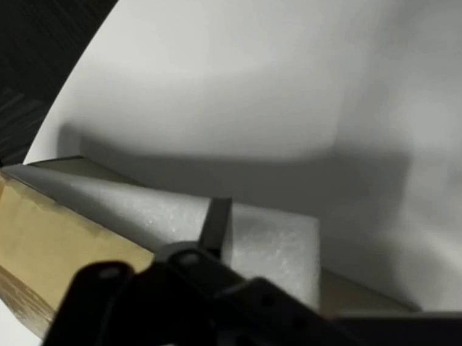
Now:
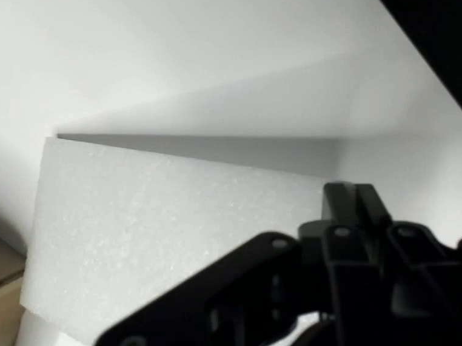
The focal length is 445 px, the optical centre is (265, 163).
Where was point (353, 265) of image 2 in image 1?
on the gripper
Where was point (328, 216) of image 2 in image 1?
on the gripper
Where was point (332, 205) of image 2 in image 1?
on the gripper
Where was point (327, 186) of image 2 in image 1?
on the gripper
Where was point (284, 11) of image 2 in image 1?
out of view
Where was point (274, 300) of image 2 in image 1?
on the gripper
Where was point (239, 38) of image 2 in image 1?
out of view
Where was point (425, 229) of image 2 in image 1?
on the gripper
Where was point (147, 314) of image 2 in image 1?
on the gripper
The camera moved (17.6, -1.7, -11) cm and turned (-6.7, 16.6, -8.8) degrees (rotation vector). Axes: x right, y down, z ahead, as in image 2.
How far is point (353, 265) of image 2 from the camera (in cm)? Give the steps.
In image 1: it moves with the camera, so can't triangulate
Depth by eye ≈ 10.3 cm
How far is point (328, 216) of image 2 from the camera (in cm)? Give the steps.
In image 1: it moves with the camera, so can't triangulate
Depth by eye ≈ 14.7 cm
